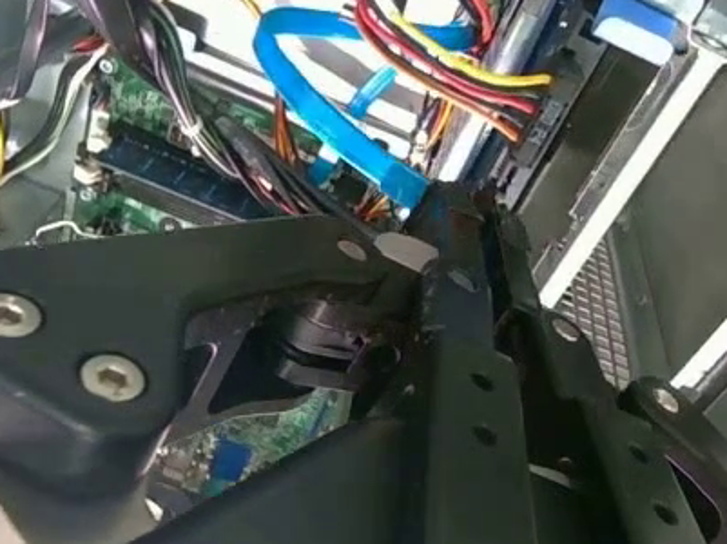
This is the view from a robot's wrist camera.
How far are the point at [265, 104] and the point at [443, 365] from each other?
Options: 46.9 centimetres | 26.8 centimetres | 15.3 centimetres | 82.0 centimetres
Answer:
26.8 centimetres
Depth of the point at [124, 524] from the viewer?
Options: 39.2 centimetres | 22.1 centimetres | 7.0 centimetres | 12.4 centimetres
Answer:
7.0 centimetres
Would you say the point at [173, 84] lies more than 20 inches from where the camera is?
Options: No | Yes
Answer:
No
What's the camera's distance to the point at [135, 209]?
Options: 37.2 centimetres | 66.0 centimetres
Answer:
37.2 centimetres
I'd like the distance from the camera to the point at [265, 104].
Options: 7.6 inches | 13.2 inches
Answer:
13.2 inches
